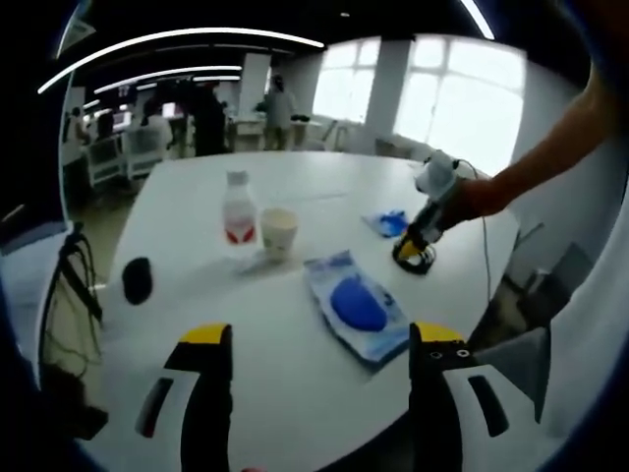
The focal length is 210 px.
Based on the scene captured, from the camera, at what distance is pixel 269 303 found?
30.8cm

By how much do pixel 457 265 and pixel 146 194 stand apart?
3.207 feet

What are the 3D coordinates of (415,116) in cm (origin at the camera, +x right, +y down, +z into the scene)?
(131.5, -167.2, 238.1)

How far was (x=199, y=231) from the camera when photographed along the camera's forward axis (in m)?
0.41

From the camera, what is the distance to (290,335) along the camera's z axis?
0.878ft

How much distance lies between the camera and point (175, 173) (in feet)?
2.21

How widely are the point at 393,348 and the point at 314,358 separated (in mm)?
111

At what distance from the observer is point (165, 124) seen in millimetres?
1500

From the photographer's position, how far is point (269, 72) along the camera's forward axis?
185.38 inches

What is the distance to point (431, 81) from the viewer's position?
1.94 m

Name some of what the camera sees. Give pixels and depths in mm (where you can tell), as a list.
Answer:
- paper cup (277, 232): 343 mm
- black cable coil (415, 262)
- clear pouch (358, 308)
- bottle (237, 216): 289 mm
- blue packet (390, 222): 573 mm
- white worktop (187, 211): 468 mm

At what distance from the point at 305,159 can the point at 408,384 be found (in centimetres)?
101.5

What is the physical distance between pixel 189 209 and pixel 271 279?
33.0 centimetres

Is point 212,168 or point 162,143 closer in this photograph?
point 212,168

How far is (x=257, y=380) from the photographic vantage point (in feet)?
0.67

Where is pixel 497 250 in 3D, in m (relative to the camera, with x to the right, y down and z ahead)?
(0.684, 0.057, 0.597)

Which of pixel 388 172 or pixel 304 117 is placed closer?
pixel 388 172

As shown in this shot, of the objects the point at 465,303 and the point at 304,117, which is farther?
the point at 304,117
